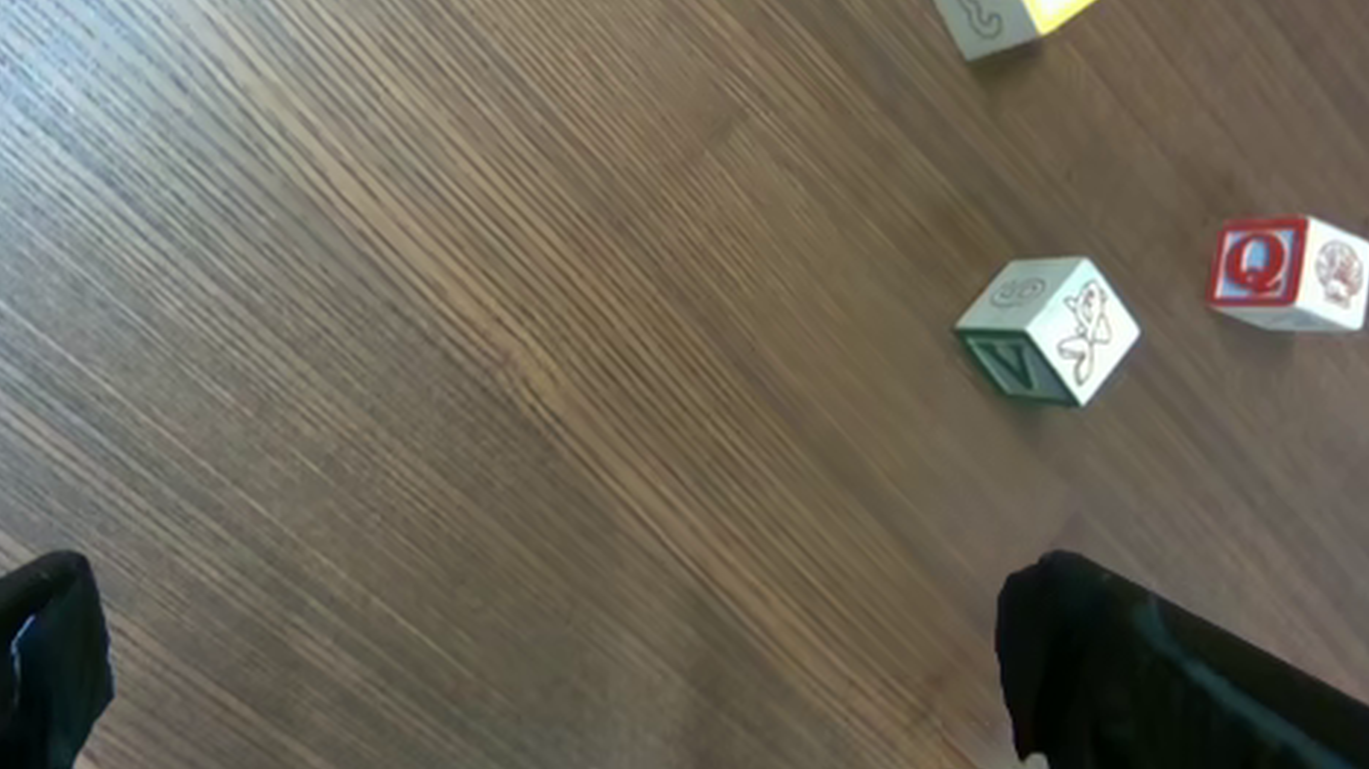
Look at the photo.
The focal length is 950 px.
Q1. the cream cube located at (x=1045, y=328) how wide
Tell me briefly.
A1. 0.043 m wide.

